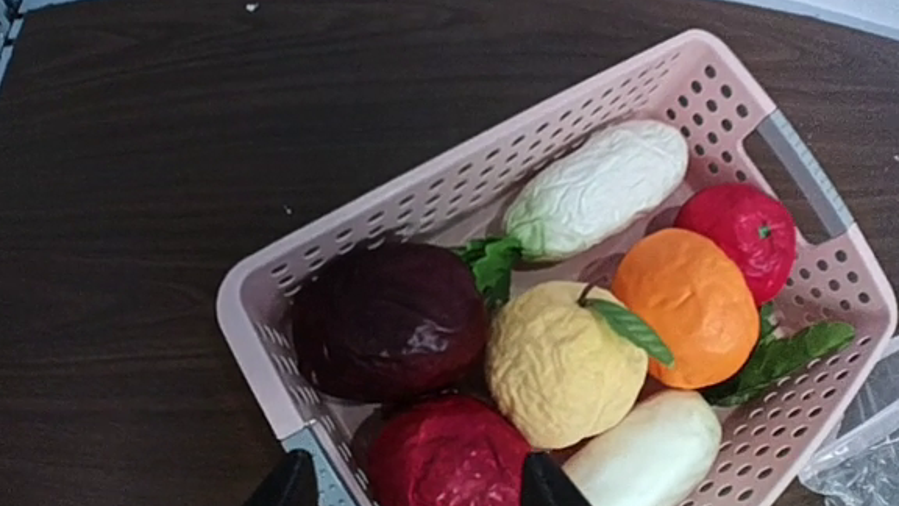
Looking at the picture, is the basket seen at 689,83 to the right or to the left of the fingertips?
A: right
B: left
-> A
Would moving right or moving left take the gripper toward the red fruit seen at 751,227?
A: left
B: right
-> B
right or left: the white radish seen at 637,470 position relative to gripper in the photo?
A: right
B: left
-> A
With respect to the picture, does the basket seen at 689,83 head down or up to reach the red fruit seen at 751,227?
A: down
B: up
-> A
